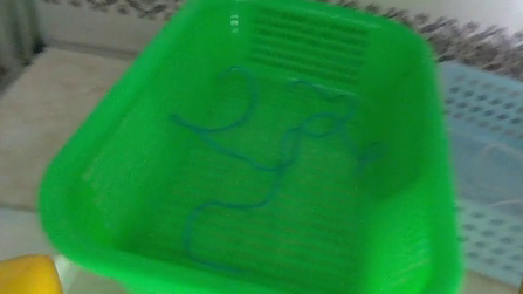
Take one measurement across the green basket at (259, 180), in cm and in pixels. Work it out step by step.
Physical span ≈ 26.2 cm
Edges: (92, 115), (454, 206)
Span in pixels = √((454 − 92)² + (206 − 115)²) = 373 px
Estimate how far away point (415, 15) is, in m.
0.541
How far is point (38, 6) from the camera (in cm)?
56.8
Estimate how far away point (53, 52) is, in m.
0.544
